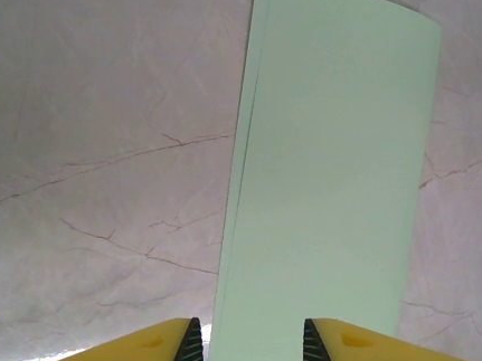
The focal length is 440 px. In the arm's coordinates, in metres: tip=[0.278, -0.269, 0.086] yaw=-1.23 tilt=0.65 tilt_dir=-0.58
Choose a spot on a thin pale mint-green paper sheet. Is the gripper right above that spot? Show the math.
Thin pale mint-green paper sheet: pixel (320, 218)
Going straight down, the gripper lands at: (148, 265)
Error right in the picture ≈ 0.073 m
Error up in the picture ≈ 0.009 m
Picture right, in the arm's axes = (cos(yaw), sin(yaw)) = (cos(-1.23), sin(-1.23)) = (0.334, -0.942)
Picture up, in the arm's axes = (-sin(yaw), cos(yaw)) = (0.942, 0.334)
Move = error right × picture right + error up × picture up = 0.073 × (0.334, -0.942) + 0.009 × (0.942, 0.334) = (0.033, -0.066) m
Target = tip + move = (0.278, -0.269) + (0.033, -0.066) = (0.311, -0.335) m
Length of the move = √(0.033² + (-0.066)²) = 0.074 m
Lined up (within 0.02 m)? 0.074 ≥ 0.02, so no
